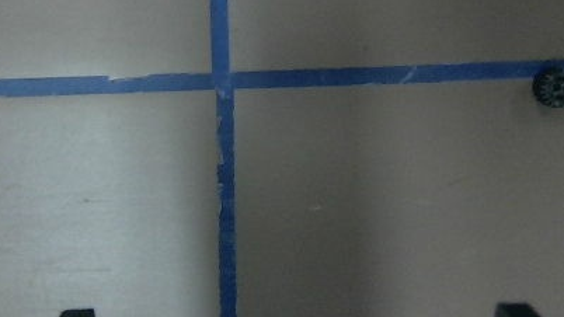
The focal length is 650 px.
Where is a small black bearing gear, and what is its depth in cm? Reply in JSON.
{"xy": [556, 84], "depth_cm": 35.9}
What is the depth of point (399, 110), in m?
0.365
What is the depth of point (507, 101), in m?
0.366
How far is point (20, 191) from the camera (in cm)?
36.5
